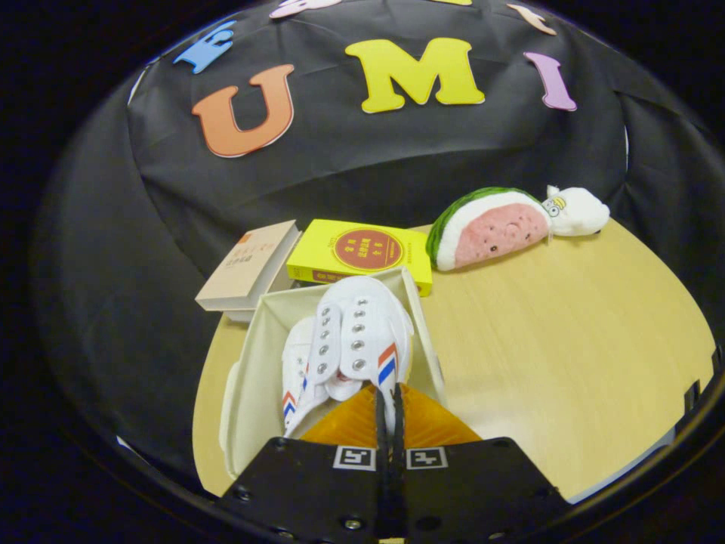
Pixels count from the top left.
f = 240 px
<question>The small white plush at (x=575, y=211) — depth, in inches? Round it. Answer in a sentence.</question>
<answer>In this image, the depth of the small white plush at (x=575, y=211) is roughly 15 inches.</answer>
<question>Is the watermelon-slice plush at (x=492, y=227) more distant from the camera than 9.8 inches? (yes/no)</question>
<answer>yes</answer>
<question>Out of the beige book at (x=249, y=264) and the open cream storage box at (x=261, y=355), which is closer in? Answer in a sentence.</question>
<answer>From the camera's viewpoint, the closer of the beige book at (x=249, y=264) and the open cream storage box at (x=261, y=355) is the open cream storage box.</answer>
